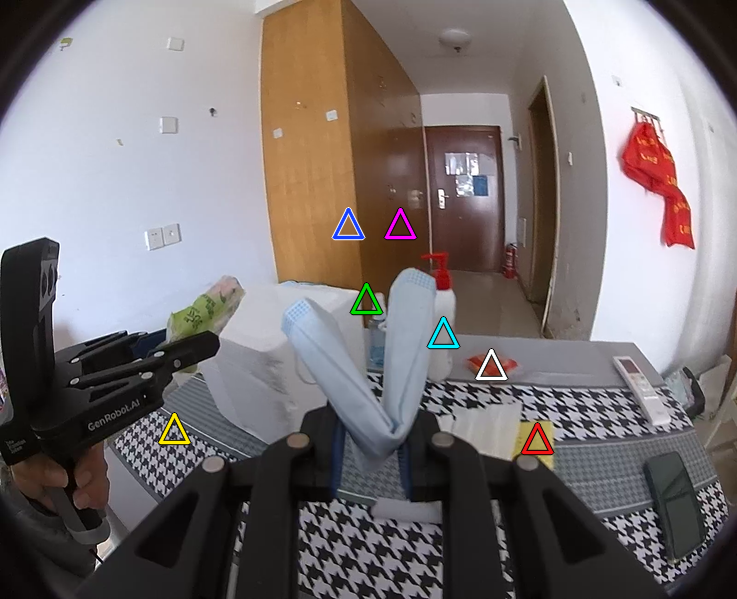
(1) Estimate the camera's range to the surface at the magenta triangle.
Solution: 226.3 cm
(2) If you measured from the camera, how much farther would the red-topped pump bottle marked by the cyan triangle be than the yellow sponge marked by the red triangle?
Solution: 16.7 cm
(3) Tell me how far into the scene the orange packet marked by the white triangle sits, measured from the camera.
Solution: 42.3 cm
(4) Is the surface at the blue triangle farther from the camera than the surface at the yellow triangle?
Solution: Yes
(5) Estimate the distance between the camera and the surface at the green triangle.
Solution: 164.6 cm
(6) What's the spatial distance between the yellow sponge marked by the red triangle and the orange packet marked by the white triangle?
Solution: 19.6 cm
